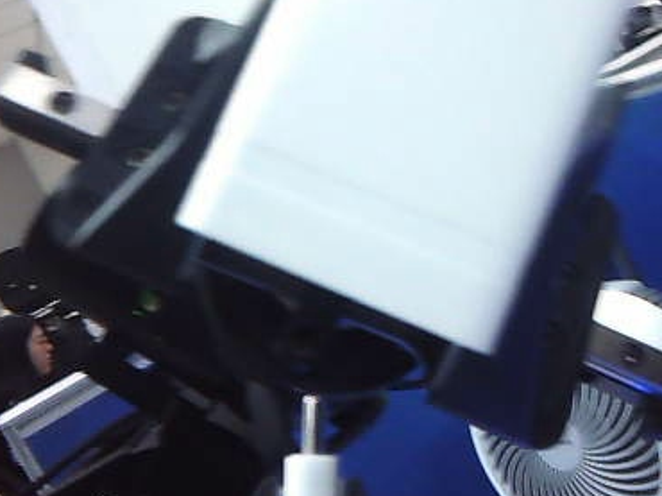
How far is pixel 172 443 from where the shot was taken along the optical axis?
28.6 cm

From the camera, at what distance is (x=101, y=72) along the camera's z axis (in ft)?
6.103

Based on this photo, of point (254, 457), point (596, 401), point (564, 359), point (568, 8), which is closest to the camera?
point (568, 8)

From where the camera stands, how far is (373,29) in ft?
0.316

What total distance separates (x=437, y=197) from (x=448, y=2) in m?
0.024

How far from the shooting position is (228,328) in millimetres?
193

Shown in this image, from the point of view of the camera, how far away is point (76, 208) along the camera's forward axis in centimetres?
16.7

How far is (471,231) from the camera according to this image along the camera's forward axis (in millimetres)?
98

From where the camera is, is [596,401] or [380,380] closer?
[380,380]

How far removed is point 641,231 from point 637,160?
0.089 metres

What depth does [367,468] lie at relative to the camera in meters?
0.802

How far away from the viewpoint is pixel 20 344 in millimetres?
2786

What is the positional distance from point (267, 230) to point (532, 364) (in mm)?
92

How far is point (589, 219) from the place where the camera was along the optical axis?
0.170 metres

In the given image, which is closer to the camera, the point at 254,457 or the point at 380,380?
the point at 380,380

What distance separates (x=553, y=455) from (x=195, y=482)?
0.513 meters

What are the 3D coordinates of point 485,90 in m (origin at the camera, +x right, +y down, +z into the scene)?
(0.019, -0.019, 0.096)

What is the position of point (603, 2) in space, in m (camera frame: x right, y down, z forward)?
(0.032, -0.029, 0.093)

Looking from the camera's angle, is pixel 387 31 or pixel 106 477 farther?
pixel 106 477

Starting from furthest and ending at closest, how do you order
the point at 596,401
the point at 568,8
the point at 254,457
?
1. the point at 596,401
2. the point at 254,457
3. the point at 568,8

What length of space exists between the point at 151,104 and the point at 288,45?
0.296 ft

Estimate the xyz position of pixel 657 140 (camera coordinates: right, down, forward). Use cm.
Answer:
(30.7, -10.0, 74.4)
